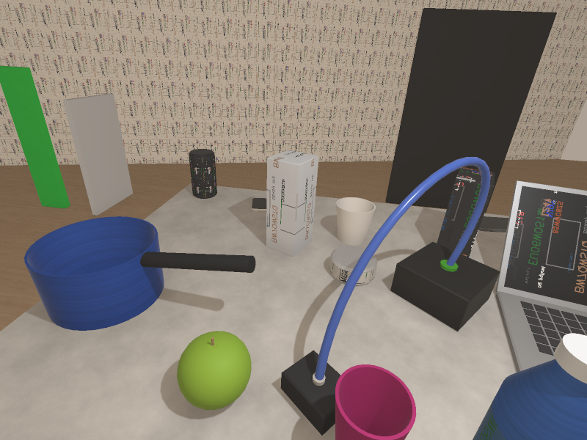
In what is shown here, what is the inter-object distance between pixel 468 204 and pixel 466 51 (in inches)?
88.50

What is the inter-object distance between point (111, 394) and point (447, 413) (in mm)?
385

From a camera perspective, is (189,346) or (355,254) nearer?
(189,346)

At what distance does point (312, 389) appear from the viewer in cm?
34.8

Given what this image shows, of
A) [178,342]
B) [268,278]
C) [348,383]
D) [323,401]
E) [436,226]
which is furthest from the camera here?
[436,226]

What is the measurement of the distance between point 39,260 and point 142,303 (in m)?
0.163

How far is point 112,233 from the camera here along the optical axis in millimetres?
558

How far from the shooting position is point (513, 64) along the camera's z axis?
2264 mm

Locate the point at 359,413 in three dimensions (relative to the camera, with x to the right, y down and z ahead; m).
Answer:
(0.068, 0.197, 0.324)

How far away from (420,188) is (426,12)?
2.449m

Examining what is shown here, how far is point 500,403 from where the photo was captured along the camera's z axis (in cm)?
23.5

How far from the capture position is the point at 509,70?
228.4 centimetres

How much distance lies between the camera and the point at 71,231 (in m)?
0.520

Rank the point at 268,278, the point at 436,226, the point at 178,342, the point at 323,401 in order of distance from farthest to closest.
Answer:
the point at 436,226 → the point at 268,278 → the point at 178,342 → the point at 323,401

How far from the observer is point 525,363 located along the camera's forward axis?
0.417m

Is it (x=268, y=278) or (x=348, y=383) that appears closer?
(x=348, y=383)

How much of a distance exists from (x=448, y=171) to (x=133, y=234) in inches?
19.93

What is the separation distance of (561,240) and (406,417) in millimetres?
460

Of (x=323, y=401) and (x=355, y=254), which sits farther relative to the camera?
(x=355, y=254)

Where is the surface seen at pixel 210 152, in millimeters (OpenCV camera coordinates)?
(-217, -178, 839)

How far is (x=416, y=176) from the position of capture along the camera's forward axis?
8.920 ft

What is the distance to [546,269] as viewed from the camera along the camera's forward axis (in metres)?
0.536

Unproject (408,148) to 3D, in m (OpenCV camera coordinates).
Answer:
(0.946, -0.589, 2.628)
